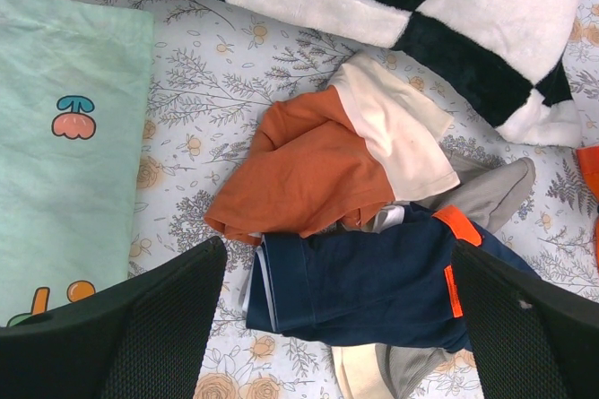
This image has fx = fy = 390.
the floral cloth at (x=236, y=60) offset from gripper (L/R) (millimeters): left 104
distance, fingertips to the pillow at (x=56, y=51) (millimeters): 330
TCP to the floral cloth along tool axis (millimeters): 258
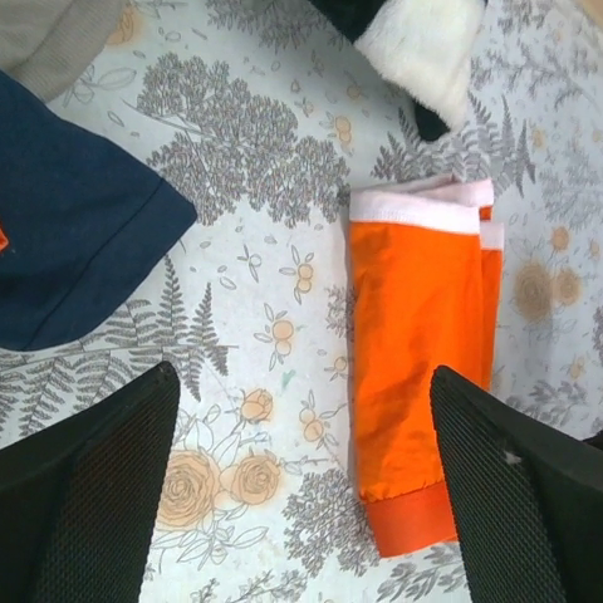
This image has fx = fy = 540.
the orange cloth at (x=427, y=248) offset from gripper (L/R) (millimeters): right 68
distance, fingertips to the floral cloth at (x=228, y=88) (millimeters): 207
TCP to the orange cloth at (x=427, y=248) along tool axis (millimeters): 147
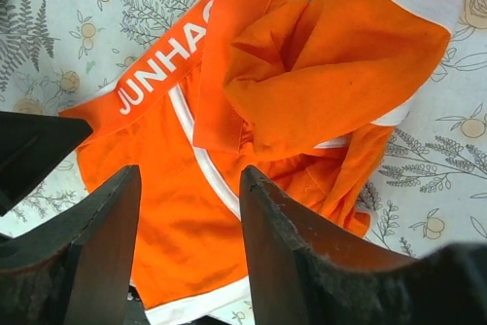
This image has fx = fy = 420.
the floral cloth at (x=485, y=177) offset from gripper (L/R) (millimeters): right 165
TCP to the floral cloth at (x=485, y=177) along tool axis (millimeters): 44
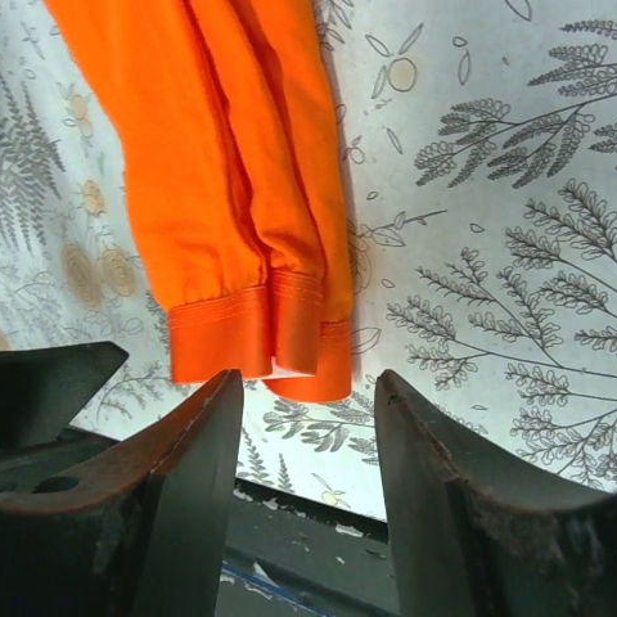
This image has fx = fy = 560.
the orange cloth at (x=201, y=67) offset from gripper (L/R) (millimeters): left 34
TCP to the orange cloth at (x=201, y=67) along tool axis (millimeters): 90
